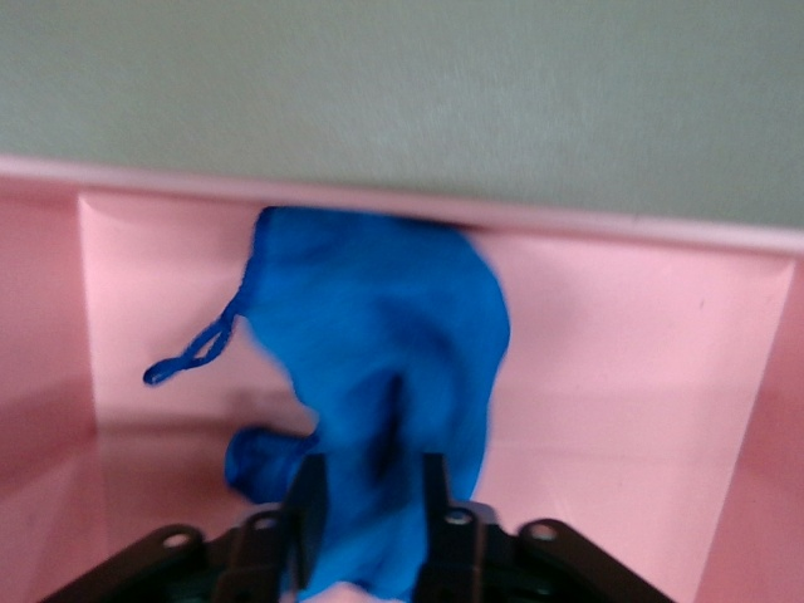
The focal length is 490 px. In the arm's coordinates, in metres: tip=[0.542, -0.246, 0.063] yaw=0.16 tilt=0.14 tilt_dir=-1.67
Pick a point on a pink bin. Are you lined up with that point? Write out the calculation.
Pink bin: pixel (648, 405)
Where the gripper would land: (373, 480)
Offset right in the picture ≈ 0.125 m
Offset up in the picture ≈ -0.007 m (measured in the arm's xy plane; from this camera angle, the point appears above the landing spot)
Picture right, in the arm's axes = (cos(yaw), sin(yaw)) = (cos(0.16), sin(0.16)) = (0.987, 0.159)
Picture up, in the arm's axes = (-sin(yaw), cos(yaw)) = (-0.159, 0.987)
Move = offset right * picture right + offset up * picture up = 0.125 * (0.987, 0.159) + (-0.007) * (-0.159, 0.987) = (0.124, 0.013) m
Goal = tip + move = (0.542, -0.246) + (0.124, 0.013) = (0.666, -0.233) m
Distance to move = sqrt(0.124^2 + 0.013^2) = 0.125 m
Lined up (within 0.02 m)? 0.125 >= 0.02, so no
